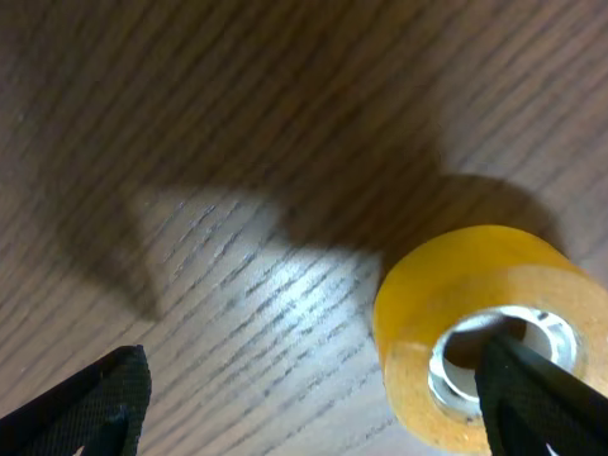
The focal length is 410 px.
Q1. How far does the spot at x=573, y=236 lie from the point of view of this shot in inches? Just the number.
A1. 3.8

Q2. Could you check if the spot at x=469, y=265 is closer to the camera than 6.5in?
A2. yes

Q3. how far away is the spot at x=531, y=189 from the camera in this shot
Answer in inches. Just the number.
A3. 3.7

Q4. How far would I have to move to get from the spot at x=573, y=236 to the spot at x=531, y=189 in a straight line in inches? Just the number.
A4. 0.7

